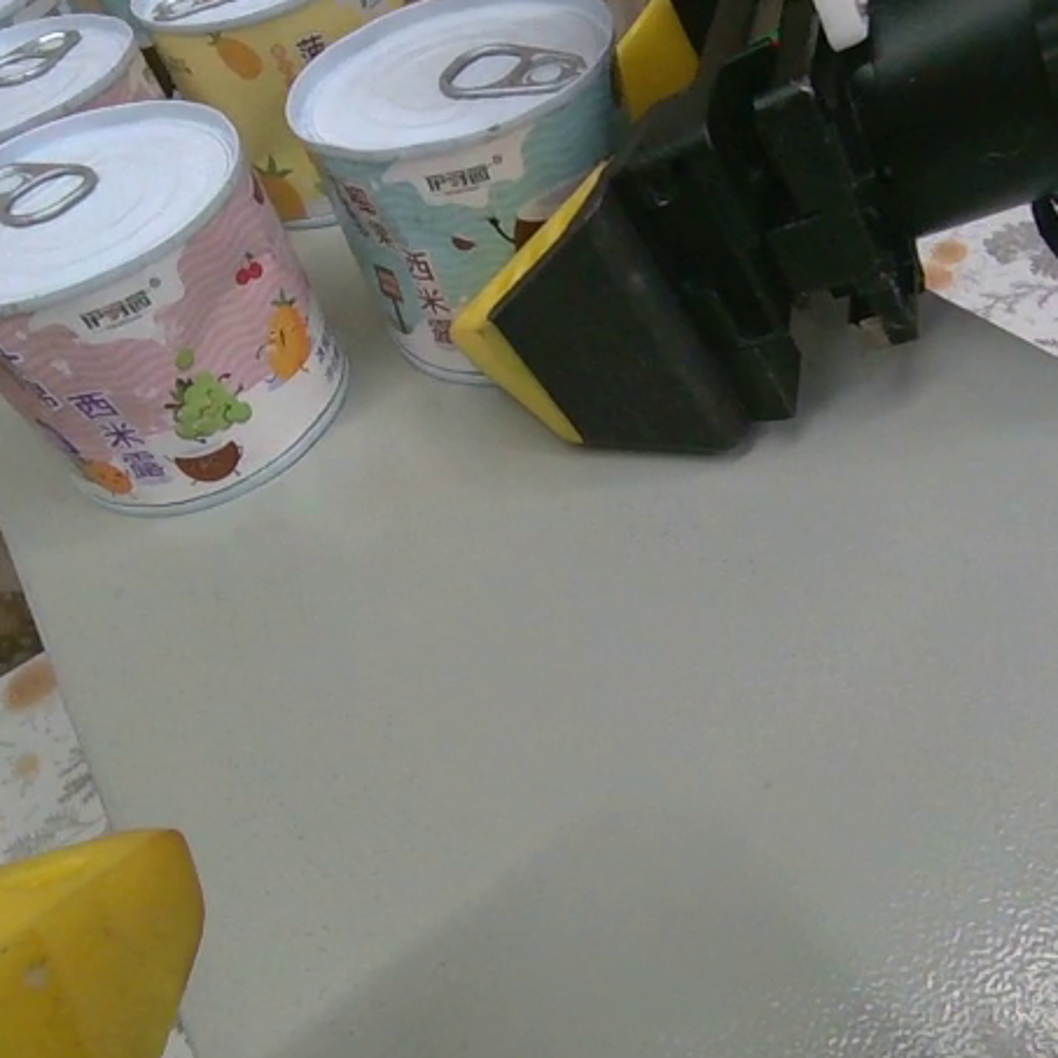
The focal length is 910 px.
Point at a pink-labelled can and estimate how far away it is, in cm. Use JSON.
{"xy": [134, 304], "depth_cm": 17.5}
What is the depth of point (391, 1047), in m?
0.13
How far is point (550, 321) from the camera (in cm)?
17.7
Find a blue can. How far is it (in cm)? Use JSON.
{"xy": [454, 117], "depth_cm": 18.4}
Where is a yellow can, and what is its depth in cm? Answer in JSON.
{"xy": [237, 36], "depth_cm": 24.1}
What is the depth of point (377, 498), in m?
0.21
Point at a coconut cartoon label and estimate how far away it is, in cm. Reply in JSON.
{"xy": [173, 379], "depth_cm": 18.8}
